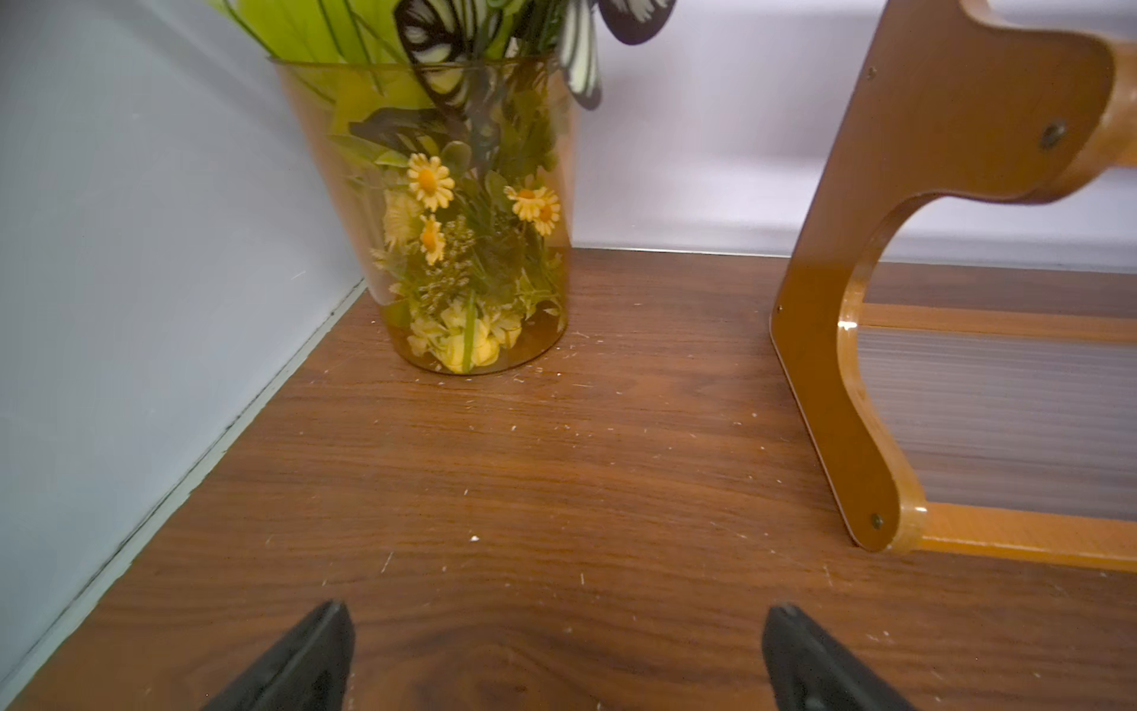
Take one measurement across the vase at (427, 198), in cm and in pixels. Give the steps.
True size ~ 16.8 cm
Opposite edges: (425, 64), (431, 369)
Size in the image = sqrt((431 - 425)**2 + (369 - 64)**2) = 305 px
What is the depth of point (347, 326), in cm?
33.5
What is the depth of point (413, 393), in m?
0.28
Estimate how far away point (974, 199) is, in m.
0.14
